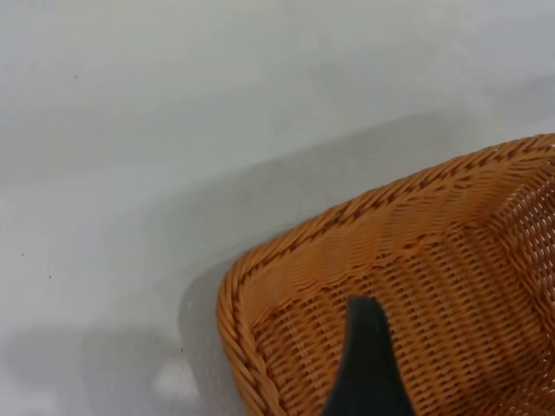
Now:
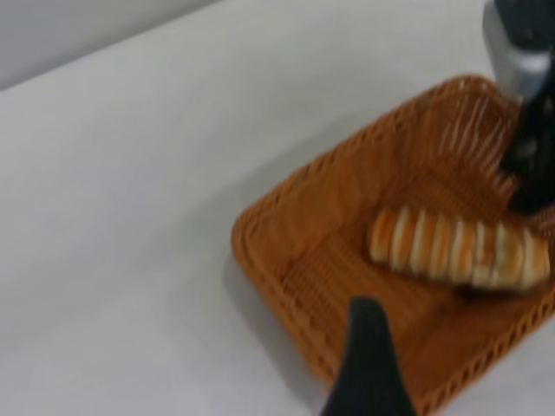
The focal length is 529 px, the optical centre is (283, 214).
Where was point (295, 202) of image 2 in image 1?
[313, 251]
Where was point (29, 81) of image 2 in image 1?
out of view
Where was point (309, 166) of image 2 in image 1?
[345, 208]
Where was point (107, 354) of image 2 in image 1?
out of view
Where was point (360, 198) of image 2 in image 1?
[382, 249]
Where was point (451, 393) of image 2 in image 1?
out of view
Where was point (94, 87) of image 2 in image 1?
out of view
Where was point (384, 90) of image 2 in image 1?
[434, 105]
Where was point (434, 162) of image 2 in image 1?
[476, 222]
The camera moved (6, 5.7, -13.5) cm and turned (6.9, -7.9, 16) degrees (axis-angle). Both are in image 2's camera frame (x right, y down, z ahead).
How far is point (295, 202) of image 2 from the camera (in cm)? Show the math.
Match in image 1: (313, 251)
Lens distortion: small
Corrected for the turn = (313, 251) rotated by (-6.9, 7.9, -16) degrees = (406, 296)
Parallax in x = 406 - 295 = 111 px
Pixels from centre = 406 - 283 = 123 px
Depth = (focal length × move right - pixels from centre × move ahead) / parallax = (529 × 6 - 123 × (-13.5)) / 111 = (3174 - (-1660.5)) / 111 = 4834.5 / 111 = 43.6 cm
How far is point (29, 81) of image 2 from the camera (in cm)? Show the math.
Match in image 1: out of view, so can't triangulate
Estimated depth ≈ 56.3 cm
